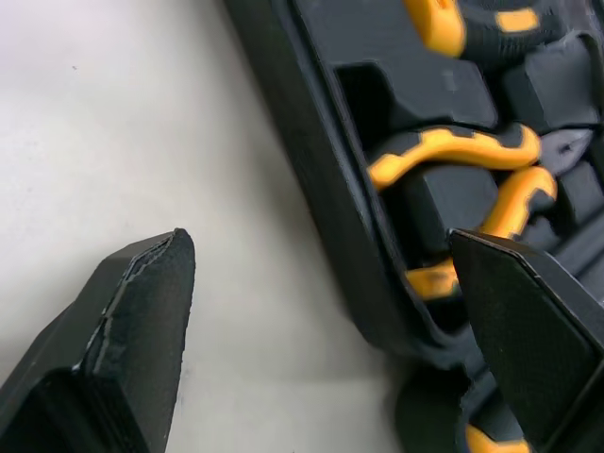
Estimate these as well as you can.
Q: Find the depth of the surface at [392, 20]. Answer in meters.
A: about 0.122 m
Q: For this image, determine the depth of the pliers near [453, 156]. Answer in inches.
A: about 4.8 in
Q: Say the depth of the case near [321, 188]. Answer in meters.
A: about 0.106 m
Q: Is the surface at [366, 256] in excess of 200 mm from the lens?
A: no
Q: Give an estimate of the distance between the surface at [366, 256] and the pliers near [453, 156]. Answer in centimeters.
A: about 5.1 cm
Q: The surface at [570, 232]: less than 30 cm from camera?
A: yes
